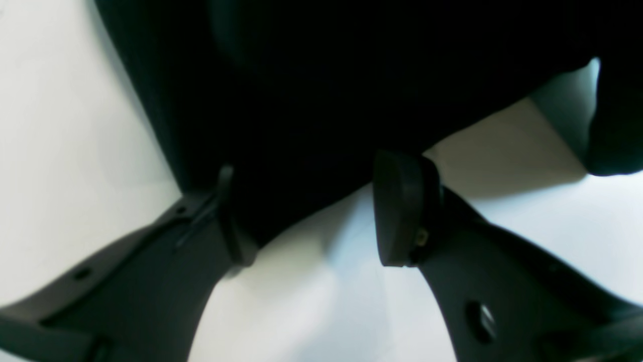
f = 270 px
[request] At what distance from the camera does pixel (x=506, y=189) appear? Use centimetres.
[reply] 12.5 cm
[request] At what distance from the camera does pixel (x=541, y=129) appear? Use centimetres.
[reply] 13.1 cm
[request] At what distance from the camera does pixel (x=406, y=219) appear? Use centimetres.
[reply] 7.9 cm
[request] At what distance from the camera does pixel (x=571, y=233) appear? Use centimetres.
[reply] 12.4 cm
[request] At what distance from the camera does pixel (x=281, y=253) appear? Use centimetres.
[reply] 11.2 cm
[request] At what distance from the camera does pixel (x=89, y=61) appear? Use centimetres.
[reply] 11.4 cm
